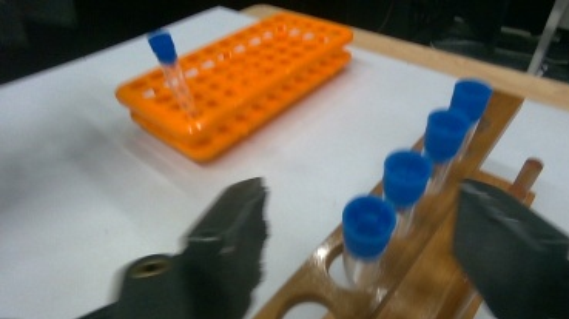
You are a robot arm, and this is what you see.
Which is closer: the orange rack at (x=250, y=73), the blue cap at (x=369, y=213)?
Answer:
blue cap
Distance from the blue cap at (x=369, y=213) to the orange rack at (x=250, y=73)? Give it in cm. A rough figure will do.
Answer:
27
